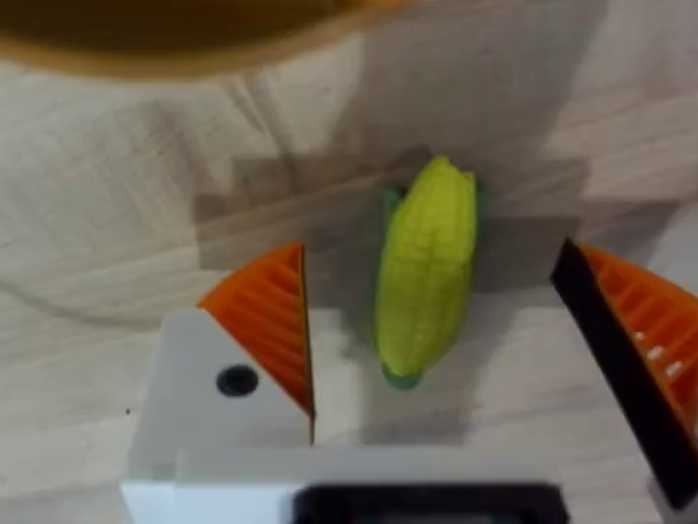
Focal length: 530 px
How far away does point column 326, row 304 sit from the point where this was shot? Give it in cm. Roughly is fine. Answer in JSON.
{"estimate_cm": 21}
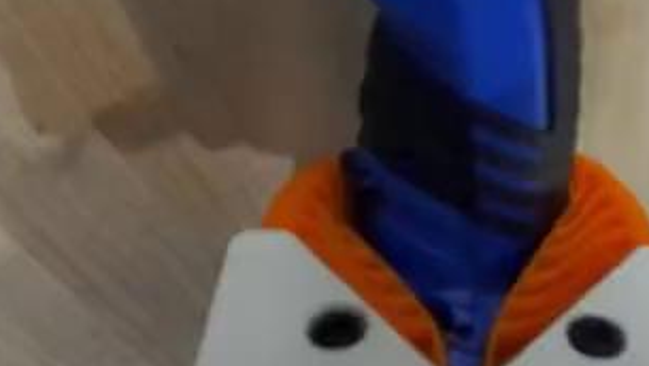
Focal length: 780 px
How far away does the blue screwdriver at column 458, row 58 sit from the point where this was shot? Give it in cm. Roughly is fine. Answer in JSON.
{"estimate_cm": 14}
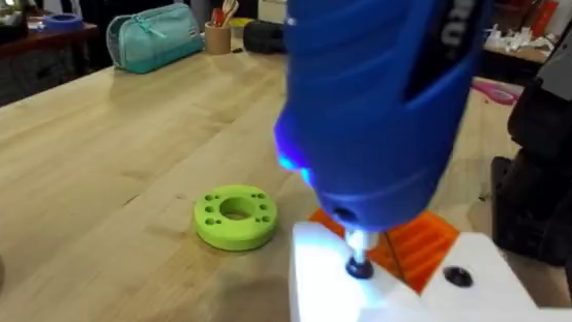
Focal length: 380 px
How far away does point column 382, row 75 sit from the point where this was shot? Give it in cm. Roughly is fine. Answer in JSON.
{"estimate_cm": 9}
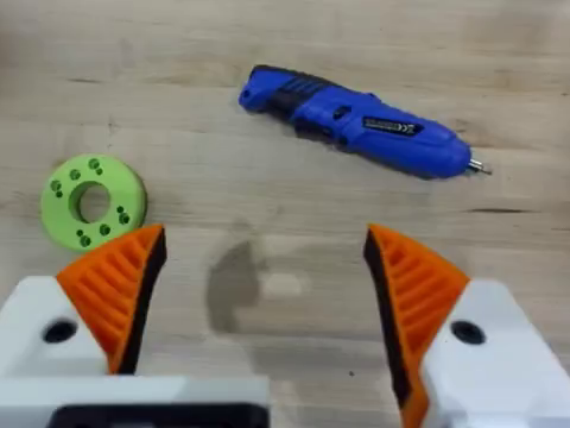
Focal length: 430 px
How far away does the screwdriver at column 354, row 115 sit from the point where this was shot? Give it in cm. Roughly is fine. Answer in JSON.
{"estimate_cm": 37}
